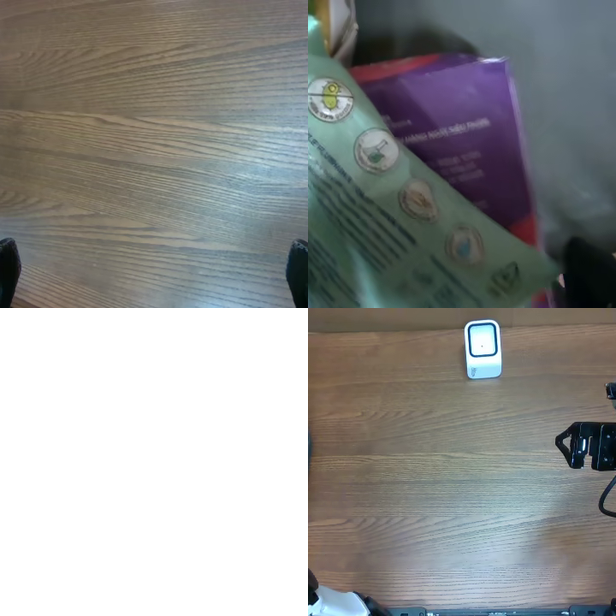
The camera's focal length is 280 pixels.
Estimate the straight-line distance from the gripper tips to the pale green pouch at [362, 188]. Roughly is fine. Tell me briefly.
3 centimetres away.

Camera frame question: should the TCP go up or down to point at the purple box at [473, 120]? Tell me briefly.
Looks like up.

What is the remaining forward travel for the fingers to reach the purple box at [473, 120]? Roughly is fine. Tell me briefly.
Roughly 2 centimetres ahead of the tips.

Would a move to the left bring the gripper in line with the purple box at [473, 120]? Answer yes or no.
No

